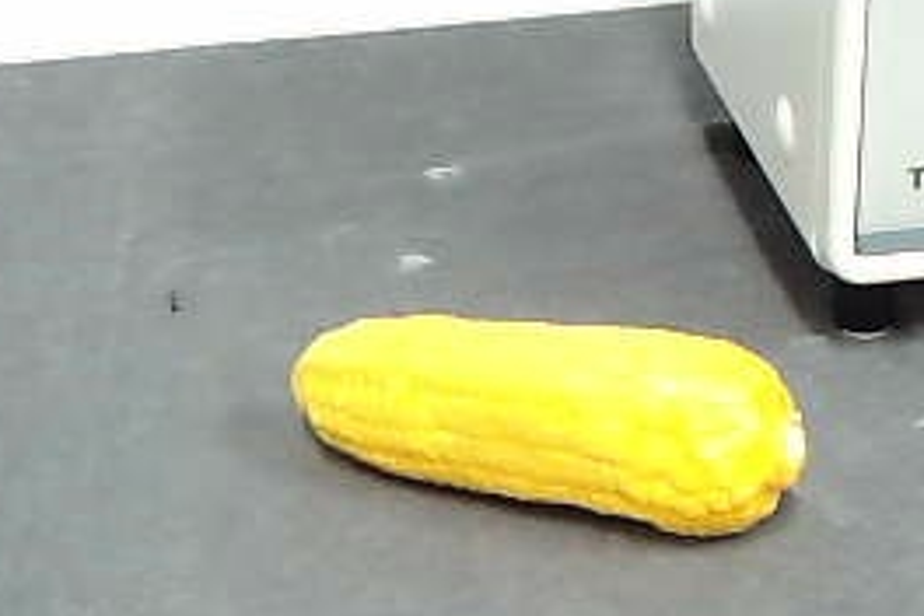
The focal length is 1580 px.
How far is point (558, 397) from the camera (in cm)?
36.1
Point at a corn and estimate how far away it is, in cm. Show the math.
Position in the image: (670, 428)
Opposite edges: (530, 499), (566, 327)
Size in pixels = √((566 − 530)² + (499 − 327)²) = 176 px
True size ≈ 4.1 cm
Distance from the camera = focal length × true size / size in pixels = 1580 × 4.1 / 176 = 36.8 cm
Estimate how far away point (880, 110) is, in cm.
40.5
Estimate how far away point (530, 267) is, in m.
0.505
